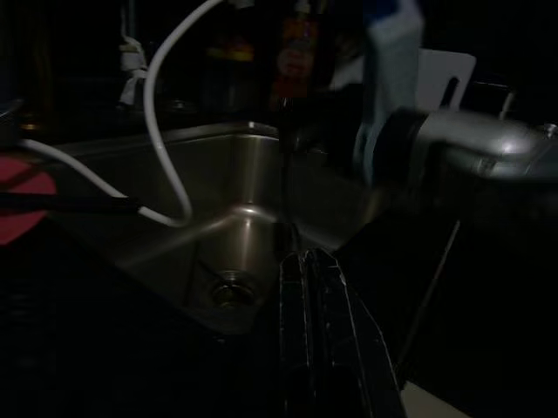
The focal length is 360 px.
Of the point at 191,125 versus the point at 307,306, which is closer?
the point at 307,306

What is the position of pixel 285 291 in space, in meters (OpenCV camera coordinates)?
(0.001, 0.020, 0.086)

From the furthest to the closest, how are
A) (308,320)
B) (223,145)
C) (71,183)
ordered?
(223,145) → (71,183) → (308,320)

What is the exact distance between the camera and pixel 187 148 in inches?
23.64

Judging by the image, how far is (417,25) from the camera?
22.6 cm

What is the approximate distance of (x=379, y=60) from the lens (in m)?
0.22

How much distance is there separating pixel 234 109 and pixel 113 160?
1.026 feet

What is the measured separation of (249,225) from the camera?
0.71 meters

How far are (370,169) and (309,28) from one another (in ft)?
1.88

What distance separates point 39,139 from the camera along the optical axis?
0.42 meters

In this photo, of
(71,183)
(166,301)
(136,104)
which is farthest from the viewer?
(136,104)

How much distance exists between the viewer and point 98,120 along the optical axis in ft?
1.66

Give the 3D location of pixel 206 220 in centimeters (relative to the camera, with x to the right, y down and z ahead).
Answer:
(-14.0, 2.7, 67.9)

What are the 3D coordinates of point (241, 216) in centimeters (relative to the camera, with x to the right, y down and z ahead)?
(-7.6, 2.0, 72.4)

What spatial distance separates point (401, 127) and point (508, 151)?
65mm

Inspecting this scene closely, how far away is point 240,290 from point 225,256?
8.7cm

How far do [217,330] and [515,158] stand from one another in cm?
18.7

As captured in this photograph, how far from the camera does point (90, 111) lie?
1.728 ft

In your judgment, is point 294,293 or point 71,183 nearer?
point 294,293

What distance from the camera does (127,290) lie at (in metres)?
0.20

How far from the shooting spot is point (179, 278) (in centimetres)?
56.2

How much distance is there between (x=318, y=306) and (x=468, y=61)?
0.82 meters

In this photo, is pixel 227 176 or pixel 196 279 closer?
pixel 196 279
